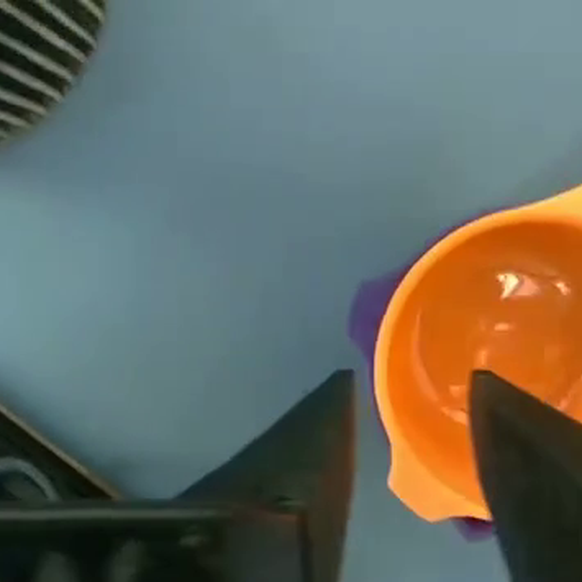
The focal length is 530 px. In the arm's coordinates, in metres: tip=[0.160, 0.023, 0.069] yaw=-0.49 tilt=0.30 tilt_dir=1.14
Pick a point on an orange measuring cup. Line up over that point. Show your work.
Orange measuring cup: pixel (563, 295)
Spot straight below the gripper: (408, 372)
Error right in the picture ≈ 0.045 m
Error up in the picture ≈ 0.018 m
Picture right, in the arm's axes = (cos(yaw), sin(yaw)) = (cos(-0.49), sin(-0.49)) = (0.882, -0.471)
Picture up, in the arm's axes = (-sin(yaw), cos(yaw)) = (0.471, 0.882)
Move = error right * picture right + error up * picture up = 0.045 * (0.882, -0.471) + 0.018 * (0.471, 0.882) = (0.048, -0.005) m
Goal = tip + move = (0.160, 0.023) + (0.048, -0.005) = (0.208, 0.018) m
Length of the move = sqrt(0.048^2 + (-0.005)^2) = 0.048 m
Already lined up (within 0.02 m)? 0.048 >= 0.02, so no
